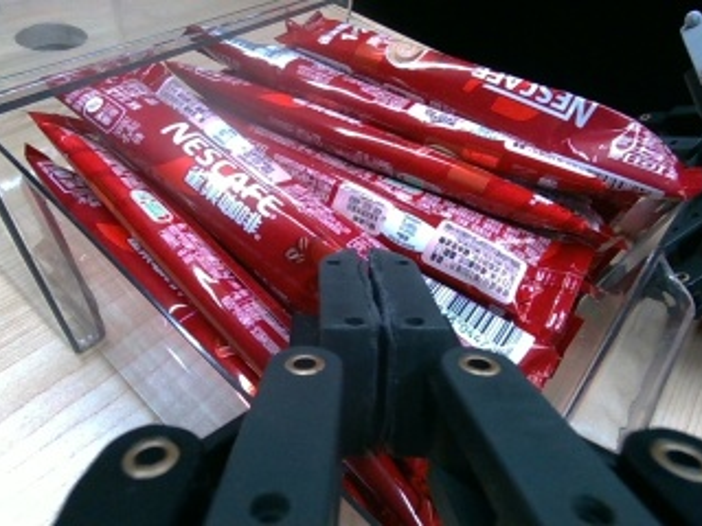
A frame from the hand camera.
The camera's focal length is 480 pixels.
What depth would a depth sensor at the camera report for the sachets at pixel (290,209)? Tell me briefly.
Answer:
It's roughly 11.8 cm from the lens.
